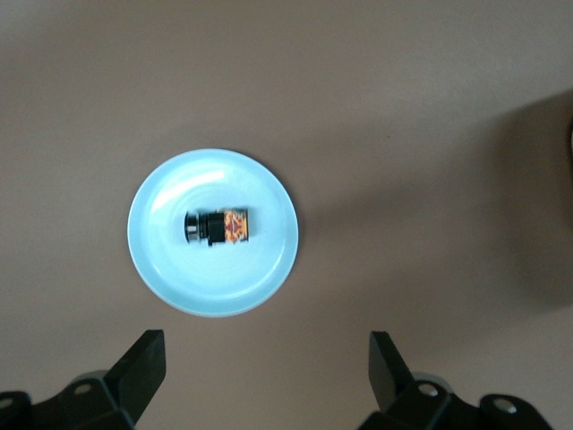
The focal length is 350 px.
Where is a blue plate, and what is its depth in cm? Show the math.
Location: (224, 279)
Edge pixels: (127, 232), (297, 232)
Span in pixels = 297 - 127 = 170 px
Real span ≈ 18.5 cm
Depth = focal length * real span / span in pixels = 350 * 18.5 / 170 = 38.1 cm
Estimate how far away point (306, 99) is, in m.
0.38
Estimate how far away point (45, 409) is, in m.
0.10
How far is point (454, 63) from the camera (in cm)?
38.2
